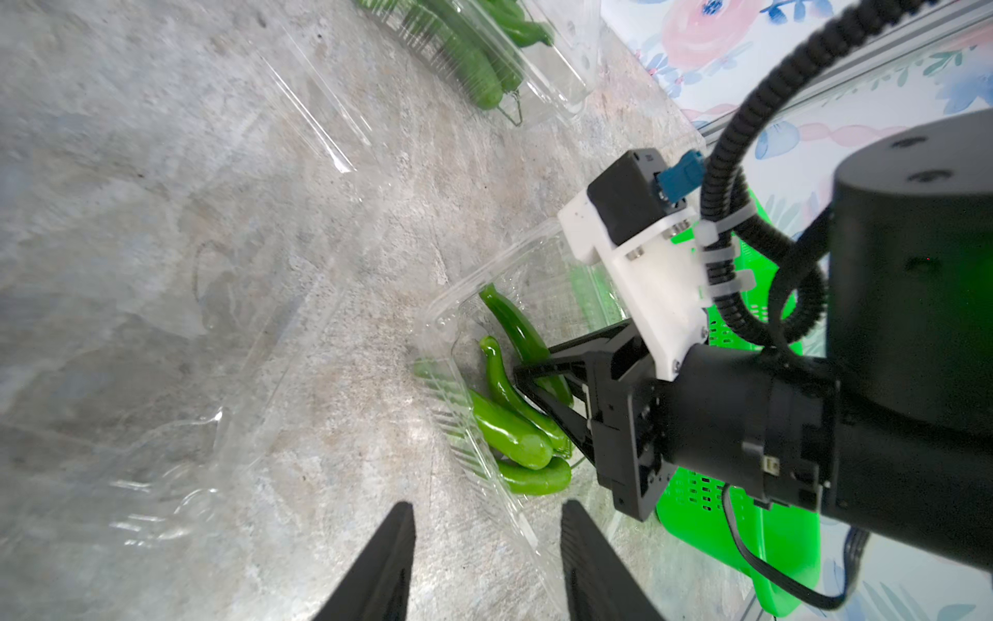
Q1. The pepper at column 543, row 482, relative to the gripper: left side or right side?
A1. Right.

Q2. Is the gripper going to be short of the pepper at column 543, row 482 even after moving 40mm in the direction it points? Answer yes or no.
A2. Yes.

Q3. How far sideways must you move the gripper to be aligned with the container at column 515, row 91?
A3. Right 19mm.

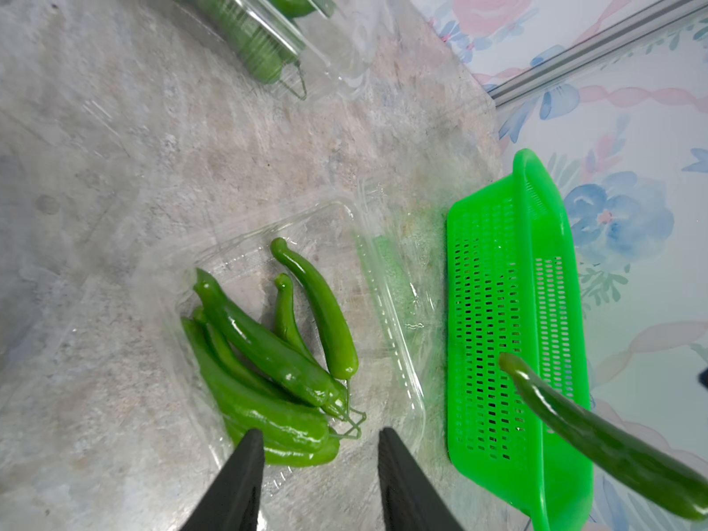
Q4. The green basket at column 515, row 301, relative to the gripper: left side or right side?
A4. Right.

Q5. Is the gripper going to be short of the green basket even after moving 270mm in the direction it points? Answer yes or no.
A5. No.

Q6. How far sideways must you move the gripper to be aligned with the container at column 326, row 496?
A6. Right 3mm.

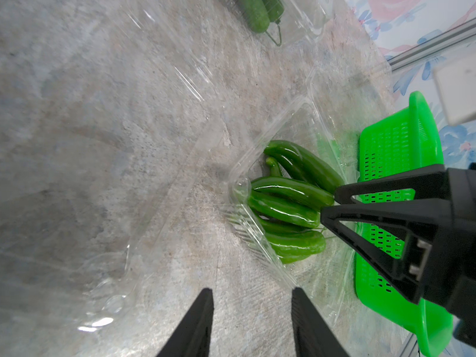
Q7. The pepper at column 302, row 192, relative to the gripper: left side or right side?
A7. Right.

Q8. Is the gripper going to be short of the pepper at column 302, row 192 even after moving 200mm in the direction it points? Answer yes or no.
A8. No.

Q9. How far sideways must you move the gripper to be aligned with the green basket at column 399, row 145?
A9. Right 230mm.

